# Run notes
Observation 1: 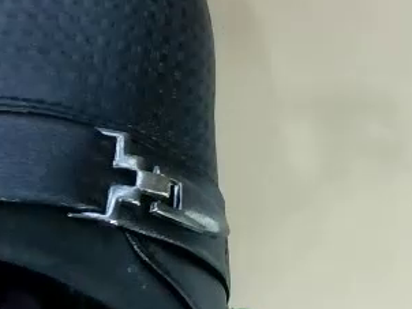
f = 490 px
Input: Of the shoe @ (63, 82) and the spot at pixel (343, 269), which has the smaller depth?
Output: The shoe @ (63, 82)
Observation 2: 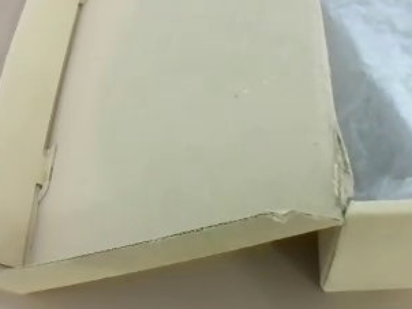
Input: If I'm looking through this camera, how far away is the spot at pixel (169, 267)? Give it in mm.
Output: 280 millimeters
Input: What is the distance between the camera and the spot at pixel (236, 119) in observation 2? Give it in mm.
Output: 203 millimeters
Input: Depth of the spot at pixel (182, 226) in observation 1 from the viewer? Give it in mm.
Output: 104 millimeters
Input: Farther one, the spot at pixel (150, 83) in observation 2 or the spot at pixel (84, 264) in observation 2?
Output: The spot at pixel (150, 83) in observation 2
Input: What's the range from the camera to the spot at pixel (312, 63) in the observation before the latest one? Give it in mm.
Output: 359 millimeters
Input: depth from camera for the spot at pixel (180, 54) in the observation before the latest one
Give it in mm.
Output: 122 millimeters
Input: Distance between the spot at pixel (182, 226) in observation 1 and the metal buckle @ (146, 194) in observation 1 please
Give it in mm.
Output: 11 millimeters
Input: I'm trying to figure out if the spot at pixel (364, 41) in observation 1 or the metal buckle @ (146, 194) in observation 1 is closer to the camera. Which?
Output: The metal buckle @ (146, 194) in observation 1
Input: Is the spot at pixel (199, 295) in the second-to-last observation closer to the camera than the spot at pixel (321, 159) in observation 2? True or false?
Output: True
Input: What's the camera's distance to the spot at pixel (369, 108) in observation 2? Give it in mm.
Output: 211 millimeters
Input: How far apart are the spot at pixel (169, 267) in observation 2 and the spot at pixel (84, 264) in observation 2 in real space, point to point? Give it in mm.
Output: 79 millimeters
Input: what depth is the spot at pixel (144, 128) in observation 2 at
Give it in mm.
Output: 253 millimeters
